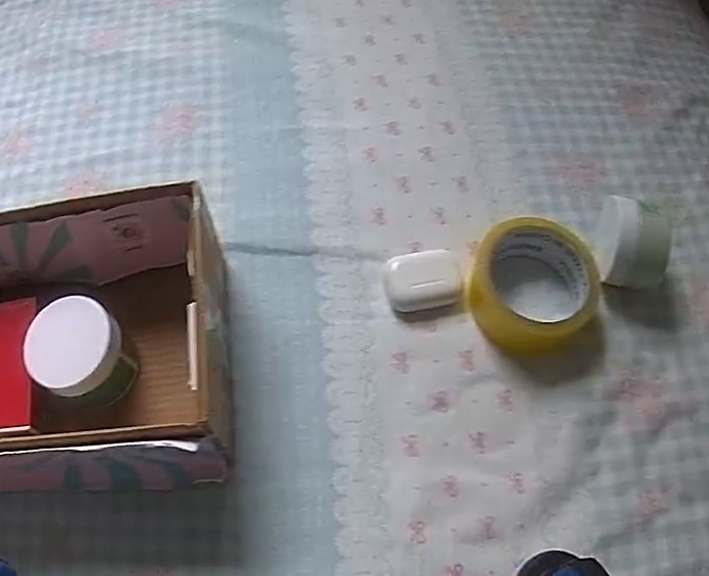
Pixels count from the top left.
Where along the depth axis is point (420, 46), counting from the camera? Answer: 58.9cm from the camera.
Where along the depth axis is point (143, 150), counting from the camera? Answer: 53.4cm from the camera.
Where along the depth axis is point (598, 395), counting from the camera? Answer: 43.5cm from the camera.
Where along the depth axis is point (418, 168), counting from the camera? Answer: 52.1cm from the camera.
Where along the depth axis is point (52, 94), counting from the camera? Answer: 57.5cm from the camera.
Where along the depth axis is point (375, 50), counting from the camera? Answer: 58.7cm from the camera.
